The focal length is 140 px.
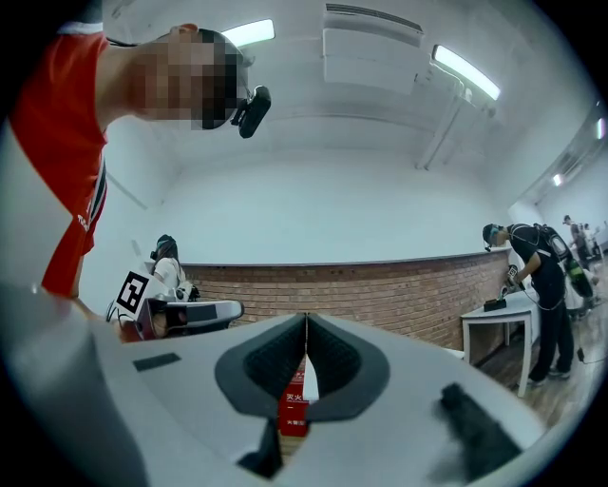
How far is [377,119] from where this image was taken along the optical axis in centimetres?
145.4

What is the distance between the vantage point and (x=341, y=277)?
1.297 metres

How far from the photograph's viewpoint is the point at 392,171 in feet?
5.484

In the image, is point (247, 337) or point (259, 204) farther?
point (259, 204)

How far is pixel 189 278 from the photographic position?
135.3 cm

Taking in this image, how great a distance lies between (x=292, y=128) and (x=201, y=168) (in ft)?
5.199

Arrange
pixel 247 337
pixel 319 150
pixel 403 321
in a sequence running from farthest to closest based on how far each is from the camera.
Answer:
pixel 319 150 → pixel 403 321 → pixel 247 337

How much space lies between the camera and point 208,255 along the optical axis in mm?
1295

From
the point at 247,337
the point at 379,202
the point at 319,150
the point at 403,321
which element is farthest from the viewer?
the point at 319,150

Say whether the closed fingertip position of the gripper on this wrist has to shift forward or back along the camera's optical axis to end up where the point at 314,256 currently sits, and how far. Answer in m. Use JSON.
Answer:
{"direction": "forward", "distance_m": 1.135}

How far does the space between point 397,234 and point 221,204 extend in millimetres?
1973

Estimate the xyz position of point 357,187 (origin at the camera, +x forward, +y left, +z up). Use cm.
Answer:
(154.9, -60.7, 66.2)

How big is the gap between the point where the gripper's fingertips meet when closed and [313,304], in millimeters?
1206

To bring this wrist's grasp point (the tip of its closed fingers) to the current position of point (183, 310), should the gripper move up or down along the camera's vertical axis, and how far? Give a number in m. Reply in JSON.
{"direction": "down", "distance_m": 0.026}

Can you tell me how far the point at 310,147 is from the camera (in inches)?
75.31

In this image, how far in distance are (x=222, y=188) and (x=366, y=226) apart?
179.1 centimetres

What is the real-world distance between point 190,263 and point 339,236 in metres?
1.565

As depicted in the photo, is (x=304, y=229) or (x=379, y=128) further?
(x=379, y=128)

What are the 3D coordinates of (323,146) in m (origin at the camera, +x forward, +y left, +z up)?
(1.883, -0.268, 1.471)

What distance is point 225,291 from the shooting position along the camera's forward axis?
1.288m

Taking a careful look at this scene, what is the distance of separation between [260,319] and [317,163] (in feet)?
6.321

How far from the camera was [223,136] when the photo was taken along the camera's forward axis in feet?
5.396

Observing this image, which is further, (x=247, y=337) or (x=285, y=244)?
(x=285, y=244)

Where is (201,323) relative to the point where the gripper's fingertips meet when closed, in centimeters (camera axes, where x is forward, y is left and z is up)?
(3.1, 11.7, -4.2)

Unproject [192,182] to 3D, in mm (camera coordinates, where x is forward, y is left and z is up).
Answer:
(1795, 1763, 979)

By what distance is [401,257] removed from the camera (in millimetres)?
1197

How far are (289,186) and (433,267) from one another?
188.1cm
